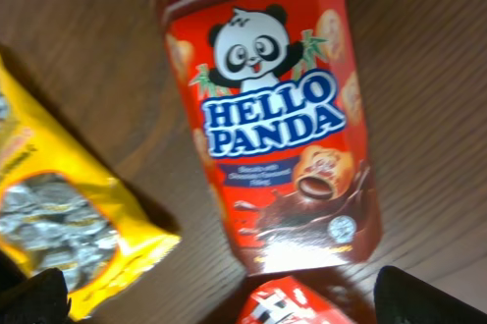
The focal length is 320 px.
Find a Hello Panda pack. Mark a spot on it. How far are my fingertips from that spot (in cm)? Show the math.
Where the fingertips would meet: at (215, 292), depth ≈ 9.5 cm
Hello Panda pack: at (261, 54), depth ≈ 12.5 cm
Forward = object depth − fingertip depth = 12.5 − 9.5 = 3.0 cm
Right of the fingertips ≈ 1.8 cm
Down from the fingertips ≈ -8.2 cm
Distance = √(forward² + right² + down²) = √(3.0² + 1.8² + (-8.2)²) = 8.9 cm
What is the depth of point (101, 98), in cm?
19.0
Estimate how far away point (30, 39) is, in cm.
18.7
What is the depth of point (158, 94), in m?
0.181
